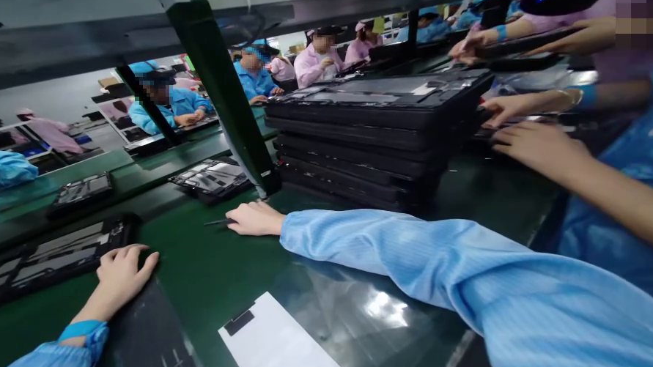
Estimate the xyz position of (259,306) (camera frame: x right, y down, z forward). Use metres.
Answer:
(-0.080, 0.192, 0.269)

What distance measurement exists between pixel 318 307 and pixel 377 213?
0.160 metres

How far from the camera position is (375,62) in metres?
1.794

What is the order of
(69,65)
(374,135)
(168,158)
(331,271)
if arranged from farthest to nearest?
(168,158), (69,65), (331,271), (374,135)

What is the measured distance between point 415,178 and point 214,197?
39.3cm

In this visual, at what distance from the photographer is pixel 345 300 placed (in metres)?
0.282

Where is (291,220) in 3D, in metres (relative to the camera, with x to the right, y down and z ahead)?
(-0.050, 0.069, 0.323)

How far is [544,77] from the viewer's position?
0.860 meters

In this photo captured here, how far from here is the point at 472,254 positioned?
22.5cm

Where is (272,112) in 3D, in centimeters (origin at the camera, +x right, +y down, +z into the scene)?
(-8.1, -14.3, 33.1)

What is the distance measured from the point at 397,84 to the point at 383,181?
0.162 m

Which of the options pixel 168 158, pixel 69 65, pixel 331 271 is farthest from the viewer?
pixel 168 158

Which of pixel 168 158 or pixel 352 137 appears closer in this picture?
pixel 352 137

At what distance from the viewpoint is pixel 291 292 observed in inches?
11.29

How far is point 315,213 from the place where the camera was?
1.074 feet

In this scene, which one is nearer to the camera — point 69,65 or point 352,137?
point 352,137

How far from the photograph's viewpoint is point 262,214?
1.209 ft

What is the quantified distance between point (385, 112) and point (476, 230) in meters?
0.178

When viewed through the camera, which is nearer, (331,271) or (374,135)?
(374,135)

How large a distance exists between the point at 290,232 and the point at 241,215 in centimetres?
11.1

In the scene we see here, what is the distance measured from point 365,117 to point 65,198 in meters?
0.892

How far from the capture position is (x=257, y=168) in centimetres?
40.9

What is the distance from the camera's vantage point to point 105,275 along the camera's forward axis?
28.4 centimetres
